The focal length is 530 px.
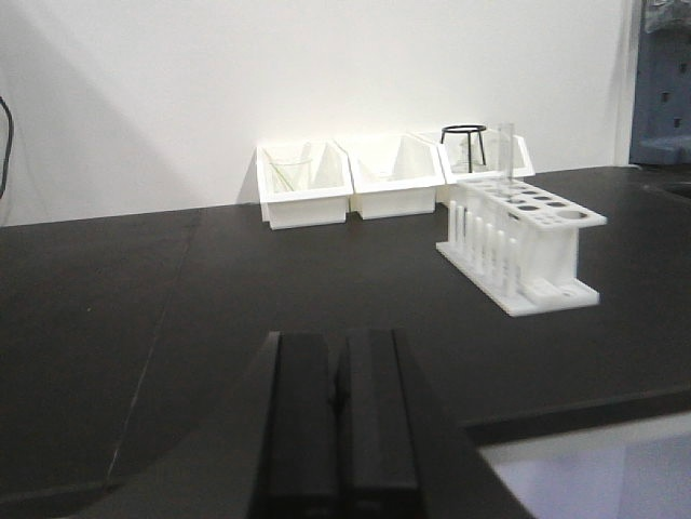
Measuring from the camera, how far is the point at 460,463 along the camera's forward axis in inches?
2.99

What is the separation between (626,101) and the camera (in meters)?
1.14

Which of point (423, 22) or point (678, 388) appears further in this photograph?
point (423, 22)

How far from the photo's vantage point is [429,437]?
0.271ft

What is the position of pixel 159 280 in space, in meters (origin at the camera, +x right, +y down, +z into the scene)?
(-0.233, 0.059, 0.718)

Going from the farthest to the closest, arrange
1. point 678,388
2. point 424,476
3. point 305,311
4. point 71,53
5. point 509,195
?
point 71,53 → point 509,195 → point 305,311 → point 678,388 → point 424,476

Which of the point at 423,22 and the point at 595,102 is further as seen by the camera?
the point at 595,102

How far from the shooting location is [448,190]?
0.92 meters

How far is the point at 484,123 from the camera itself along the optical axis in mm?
1122

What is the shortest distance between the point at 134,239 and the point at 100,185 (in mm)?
214

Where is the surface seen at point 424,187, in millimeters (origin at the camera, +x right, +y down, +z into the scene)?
(155, -83, 902)

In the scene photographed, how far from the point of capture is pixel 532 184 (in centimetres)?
107.7

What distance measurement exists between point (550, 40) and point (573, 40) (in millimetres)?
52

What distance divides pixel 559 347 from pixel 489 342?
6.2 cm

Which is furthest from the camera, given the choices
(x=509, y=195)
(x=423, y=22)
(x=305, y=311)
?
(x=423, y=22)

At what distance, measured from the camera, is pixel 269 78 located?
102.9cm

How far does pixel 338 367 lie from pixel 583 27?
1.20 meters

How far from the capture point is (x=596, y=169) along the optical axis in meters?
1.15

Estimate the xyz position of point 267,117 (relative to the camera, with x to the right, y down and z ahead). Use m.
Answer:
(-0.130, -0.235, 1.050)

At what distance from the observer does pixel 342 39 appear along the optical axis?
1.03 m

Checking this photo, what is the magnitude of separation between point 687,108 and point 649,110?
91mm

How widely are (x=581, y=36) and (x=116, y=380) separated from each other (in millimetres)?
1074
